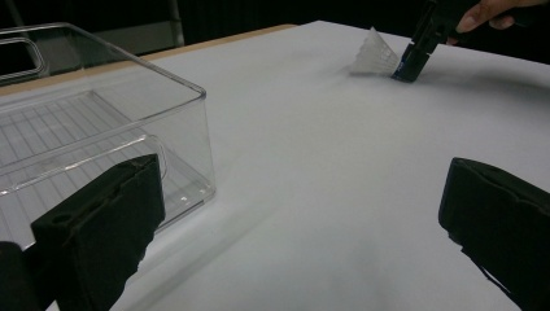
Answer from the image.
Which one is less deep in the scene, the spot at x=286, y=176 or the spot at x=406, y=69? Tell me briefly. The spot at x=286, y=176, by the look of it.
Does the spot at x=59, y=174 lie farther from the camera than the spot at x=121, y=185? Yes.
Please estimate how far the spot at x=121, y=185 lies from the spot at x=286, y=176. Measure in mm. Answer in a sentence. My estimate is 162 millimeters.
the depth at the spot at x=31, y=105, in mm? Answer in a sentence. The spot at x=31, y=105 sits about 305 millimeters away.
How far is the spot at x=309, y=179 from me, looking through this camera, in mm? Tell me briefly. About 223 millimeters.
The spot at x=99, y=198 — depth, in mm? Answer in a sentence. It's about 63 millimeters away.
